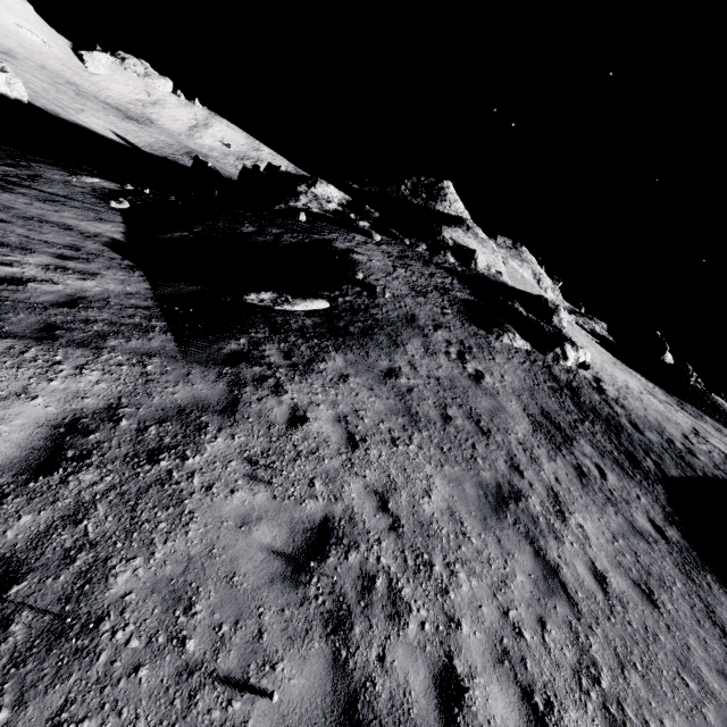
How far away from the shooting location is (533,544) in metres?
6.20

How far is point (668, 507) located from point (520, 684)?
9.24 m

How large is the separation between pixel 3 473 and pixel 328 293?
434 inches

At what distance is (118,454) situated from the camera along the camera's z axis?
432cm

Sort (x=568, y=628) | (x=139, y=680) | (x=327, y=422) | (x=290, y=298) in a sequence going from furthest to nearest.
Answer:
(x=290, y=298), (x=327, y=422), (x=568, y=628), (x=139, y=680)

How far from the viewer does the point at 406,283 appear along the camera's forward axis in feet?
63.5

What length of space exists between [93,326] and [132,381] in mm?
1771

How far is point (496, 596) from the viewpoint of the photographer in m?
4.91

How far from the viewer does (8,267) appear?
7.00 meters

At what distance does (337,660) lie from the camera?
3404 millimetres

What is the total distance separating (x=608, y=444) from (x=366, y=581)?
1164 cm

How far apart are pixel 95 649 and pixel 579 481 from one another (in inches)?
389

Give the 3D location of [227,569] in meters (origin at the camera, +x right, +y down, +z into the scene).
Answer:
(-1.38, 2.09, 3.68)

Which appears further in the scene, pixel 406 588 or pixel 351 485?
pixel 351 485

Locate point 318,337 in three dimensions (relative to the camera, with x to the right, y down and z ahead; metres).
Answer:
(-1.26, -0.72, 10.19)

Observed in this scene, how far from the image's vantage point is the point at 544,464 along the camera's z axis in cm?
907

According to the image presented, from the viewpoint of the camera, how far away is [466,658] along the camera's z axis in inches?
156

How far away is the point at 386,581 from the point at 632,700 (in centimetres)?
334

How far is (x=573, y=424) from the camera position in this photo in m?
12.6

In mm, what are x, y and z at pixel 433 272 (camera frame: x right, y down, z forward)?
(4658, -6096, 24234)

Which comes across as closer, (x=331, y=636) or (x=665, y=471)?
(x=331, y=636)

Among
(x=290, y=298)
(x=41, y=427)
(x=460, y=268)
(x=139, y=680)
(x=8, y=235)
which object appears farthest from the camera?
(x=460, y=268)

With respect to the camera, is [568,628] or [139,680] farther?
[568,628]
